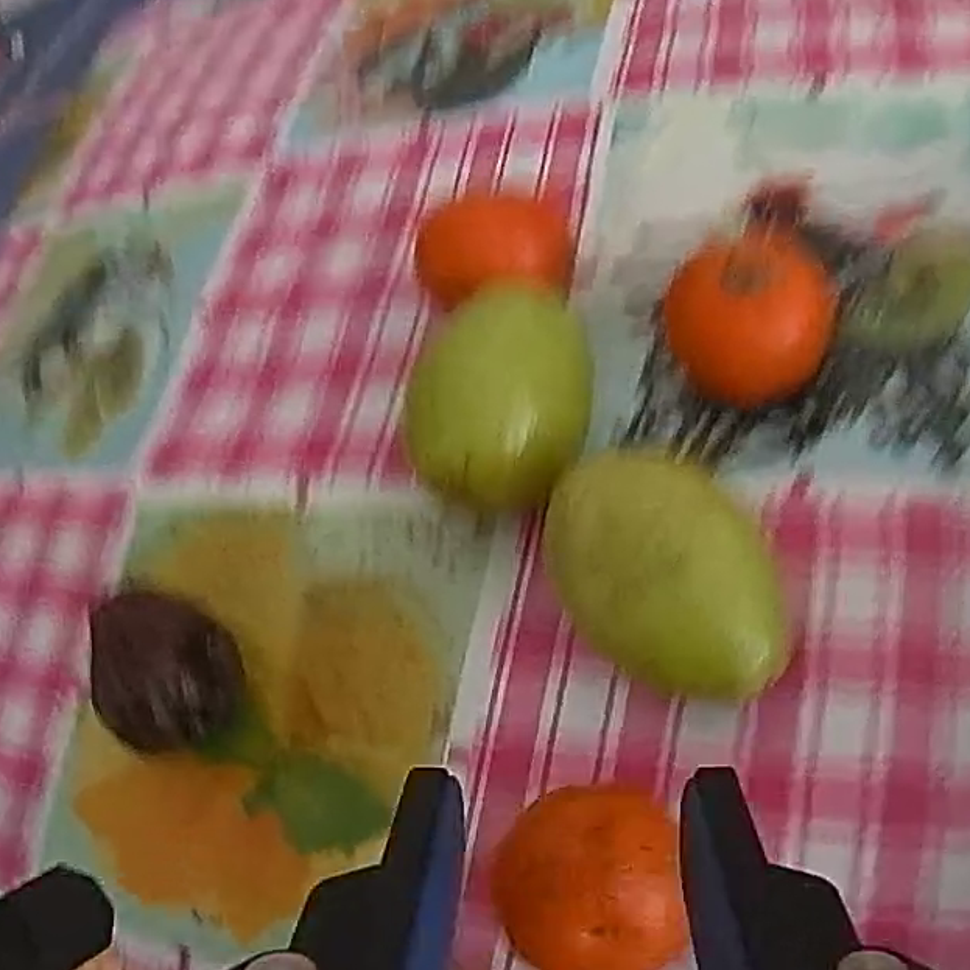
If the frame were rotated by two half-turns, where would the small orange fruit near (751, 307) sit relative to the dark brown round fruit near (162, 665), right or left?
right
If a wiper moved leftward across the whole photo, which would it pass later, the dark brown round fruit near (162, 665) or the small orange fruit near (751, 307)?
the dark brown round fruit
